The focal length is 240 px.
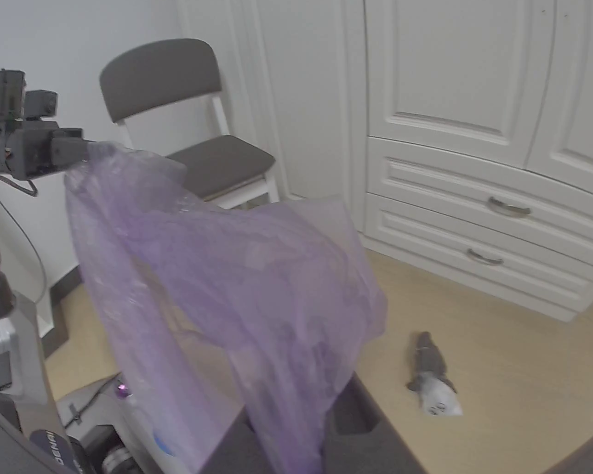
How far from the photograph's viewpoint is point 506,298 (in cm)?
60.7

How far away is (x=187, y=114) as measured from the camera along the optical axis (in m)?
1.020

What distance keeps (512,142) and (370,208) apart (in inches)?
17.83

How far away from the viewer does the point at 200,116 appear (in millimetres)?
1038

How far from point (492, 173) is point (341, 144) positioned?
1.362 ft

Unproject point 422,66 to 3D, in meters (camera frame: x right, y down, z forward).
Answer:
(0.273, -0.365, 0.400)

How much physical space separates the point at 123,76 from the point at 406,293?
1.128 m

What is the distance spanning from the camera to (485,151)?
426mm

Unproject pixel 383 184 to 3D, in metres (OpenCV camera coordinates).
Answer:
(0.255, -0.152, 0.663)

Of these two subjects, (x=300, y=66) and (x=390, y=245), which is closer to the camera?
(x=300, y=66)

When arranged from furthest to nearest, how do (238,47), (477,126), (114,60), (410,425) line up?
(238,47)
(114,60)
(410,425)
(477,126)

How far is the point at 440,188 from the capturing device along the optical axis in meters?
0.556

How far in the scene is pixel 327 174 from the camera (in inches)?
30.71

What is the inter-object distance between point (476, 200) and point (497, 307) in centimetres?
39.1

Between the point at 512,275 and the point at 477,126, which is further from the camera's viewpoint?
the point at 512,275

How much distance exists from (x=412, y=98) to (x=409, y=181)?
0.727 ft

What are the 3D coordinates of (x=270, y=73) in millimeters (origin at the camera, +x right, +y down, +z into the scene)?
(-87, -511, 647)

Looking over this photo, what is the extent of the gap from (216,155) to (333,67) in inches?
15.80

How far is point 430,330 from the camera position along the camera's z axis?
24.45 inches

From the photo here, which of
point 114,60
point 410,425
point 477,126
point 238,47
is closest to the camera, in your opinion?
point 477,126

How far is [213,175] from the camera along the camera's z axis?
0.546 meters

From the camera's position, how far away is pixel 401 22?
360 millimetres

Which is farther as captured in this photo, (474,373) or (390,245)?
(390,245)
